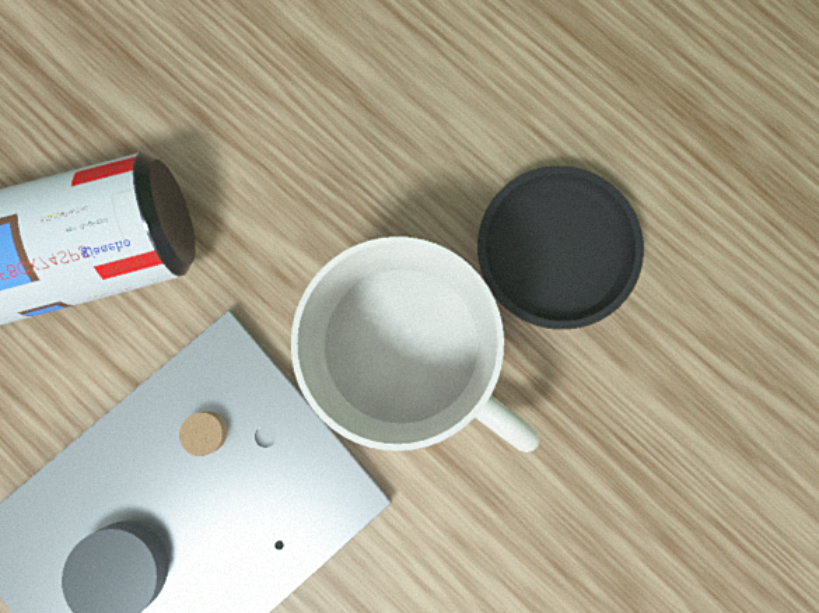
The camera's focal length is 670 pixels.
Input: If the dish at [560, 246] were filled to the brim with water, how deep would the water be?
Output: 1 cm.
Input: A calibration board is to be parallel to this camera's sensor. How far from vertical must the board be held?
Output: 85°.
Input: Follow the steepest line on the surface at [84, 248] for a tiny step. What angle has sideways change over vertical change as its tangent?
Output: 63°.
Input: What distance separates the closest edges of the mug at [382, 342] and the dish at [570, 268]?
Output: 1 cm.
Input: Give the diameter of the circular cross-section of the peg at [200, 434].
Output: 2 cm.
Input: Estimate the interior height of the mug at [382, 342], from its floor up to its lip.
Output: 6 cm.
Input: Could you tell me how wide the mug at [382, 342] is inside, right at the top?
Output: 7 cm.
